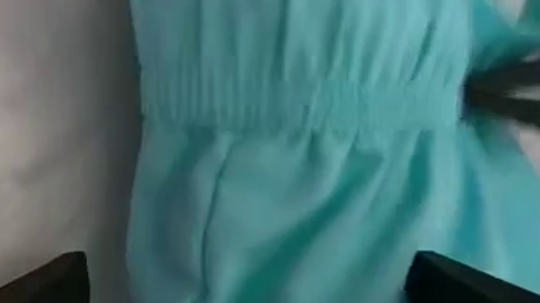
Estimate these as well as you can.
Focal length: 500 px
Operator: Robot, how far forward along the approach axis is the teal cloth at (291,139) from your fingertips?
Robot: 0.6cm
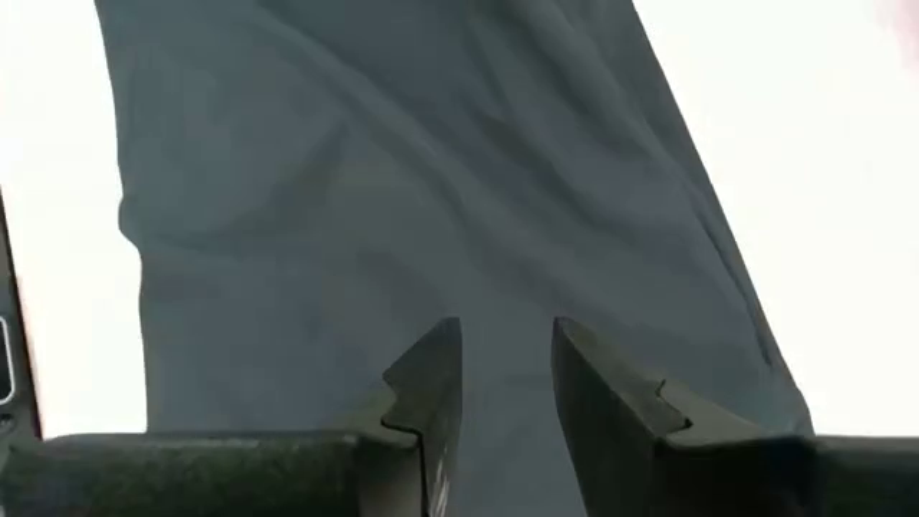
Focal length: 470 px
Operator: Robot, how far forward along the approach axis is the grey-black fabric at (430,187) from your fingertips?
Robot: 13.5cm
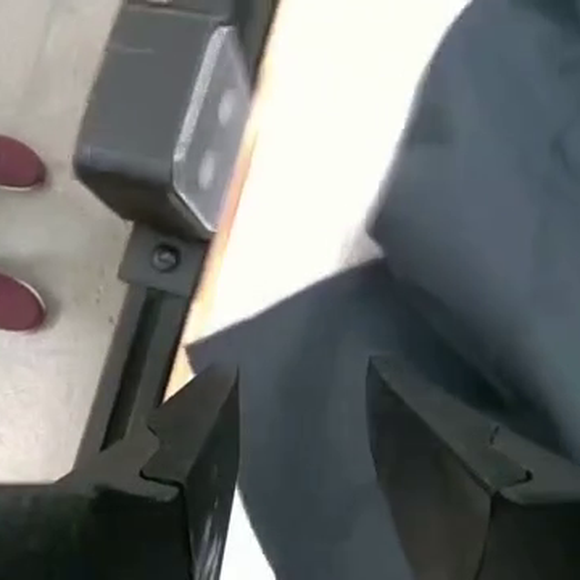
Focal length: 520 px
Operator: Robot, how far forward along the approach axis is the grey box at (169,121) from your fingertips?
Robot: 2.9cm
